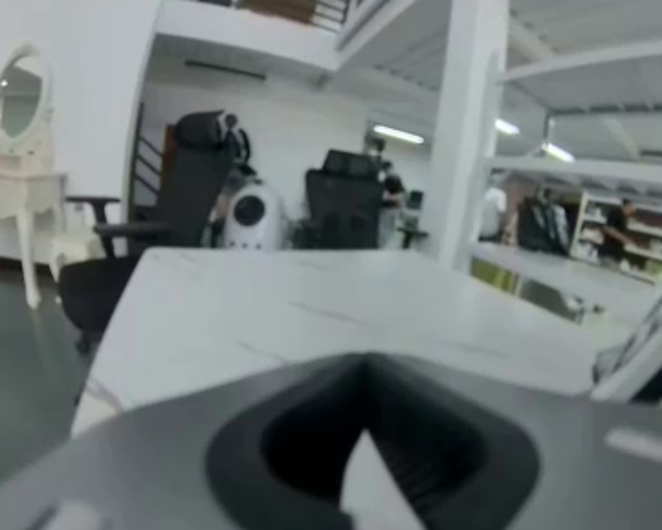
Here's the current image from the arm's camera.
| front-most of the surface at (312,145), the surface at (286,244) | the surface at (286,244) |
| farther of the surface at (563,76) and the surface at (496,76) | the surface at (496,76) |
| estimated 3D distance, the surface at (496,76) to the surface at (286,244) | 1.40 m |
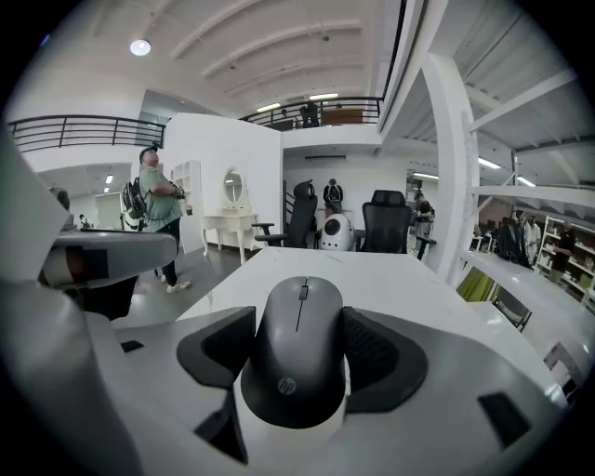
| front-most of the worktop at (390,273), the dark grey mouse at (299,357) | the dark grey mouse |
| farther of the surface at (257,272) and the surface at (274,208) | the surface at (274,208) |
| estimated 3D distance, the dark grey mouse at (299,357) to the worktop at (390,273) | 0.46 m |
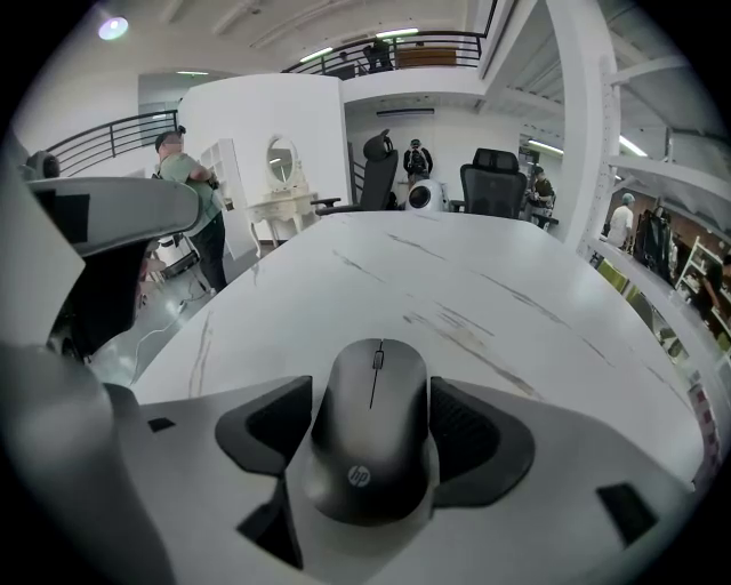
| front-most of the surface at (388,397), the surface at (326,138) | the surface at (388,397) |
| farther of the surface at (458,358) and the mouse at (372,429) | the surface at (458,358) |
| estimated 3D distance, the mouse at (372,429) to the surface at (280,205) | 2.15 m |
